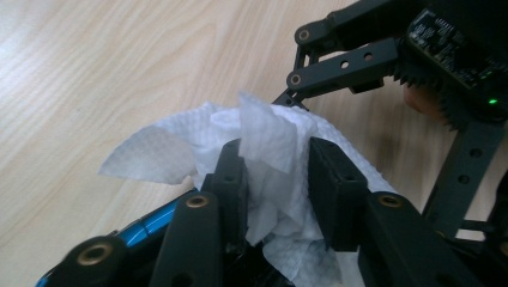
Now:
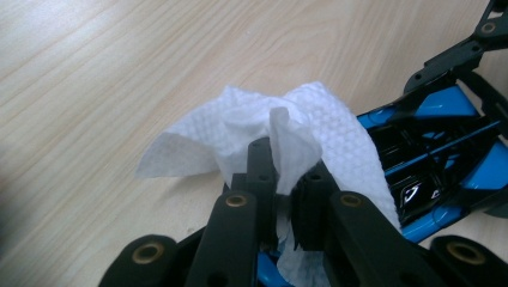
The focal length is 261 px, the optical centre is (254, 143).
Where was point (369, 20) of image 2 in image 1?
[219, 70]
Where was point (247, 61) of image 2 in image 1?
[77, 144]
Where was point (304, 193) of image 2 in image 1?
on the gripper
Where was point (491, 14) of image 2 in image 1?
[309, 61]
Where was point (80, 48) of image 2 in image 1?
out of view
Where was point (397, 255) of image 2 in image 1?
on the gripper
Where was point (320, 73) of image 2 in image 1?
hidden
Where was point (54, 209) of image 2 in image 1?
out of view
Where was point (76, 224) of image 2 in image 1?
out of view
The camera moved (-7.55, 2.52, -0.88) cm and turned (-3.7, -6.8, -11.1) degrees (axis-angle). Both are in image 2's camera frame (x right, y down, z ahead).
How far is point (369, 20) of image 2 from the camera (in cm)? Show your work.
In image 1: (219, 70)
Lens distortion: small
Corrected for the turn = (219, 70) rotated by (3.7, 6.8, 11.1) degrees = (266, 50)
Parallax in x = 266 - 369 = -103 px
Pixels from centre = 266 - 254 = 12 px
Depth = (focal length · move right - pixels from centre · move ahead) / parallax = (261 · (-7.55) - 12 · (-0.88)) / (-103) = (-1970.55 - (-10.56)) / (-103) = -1959.99 / (-103) = 19.0 cm
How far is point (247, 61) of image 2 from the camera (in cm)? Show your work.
In image 1: (77, 144)
Lens distortion: small
Corrected for the turn = (77, 144) rotated by (3.7, 6.8, 11.1) degrees = (122, 99)
Parallax in x = 122 - 247 = -125 px
Pixels from centre = 122 - 254 = -132 px
Depth = (focal length · move right - pixels from centre · move ahead) / parallax = (261 · (-7.55) - (-132) · (-0.88)) / (-125) = (-1970.55 - 116.16) / (-125) = -2086.71 / (-125) = 16.7 cm
